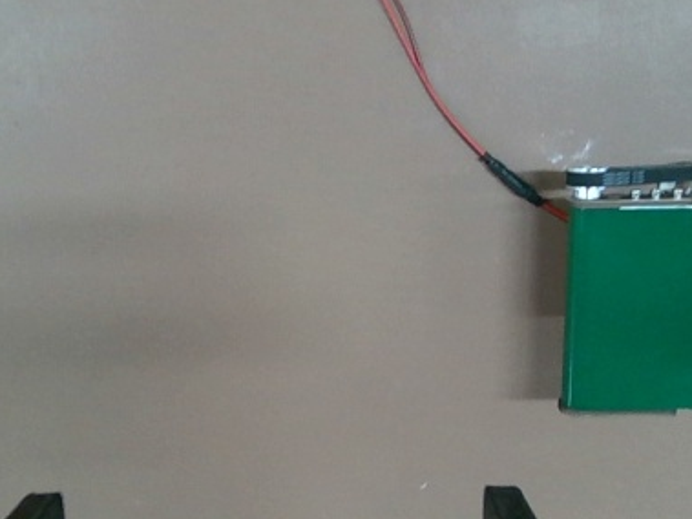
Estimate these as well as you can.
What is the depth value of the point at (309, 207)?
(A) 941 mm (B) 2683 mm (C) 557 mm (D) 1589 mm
C
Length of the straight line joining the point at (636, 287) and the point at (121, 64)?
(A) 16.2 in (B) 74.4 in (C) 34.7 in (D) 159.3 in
A
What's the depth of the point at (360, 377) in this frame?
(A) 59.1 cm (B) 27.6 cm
A
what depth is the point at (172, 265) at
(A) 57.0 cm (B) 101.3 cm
A
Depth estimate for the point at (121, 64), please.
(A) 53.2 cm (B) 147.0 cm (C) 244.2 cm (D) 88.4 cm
A
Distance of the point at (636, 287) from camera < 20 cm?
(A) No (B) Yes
A
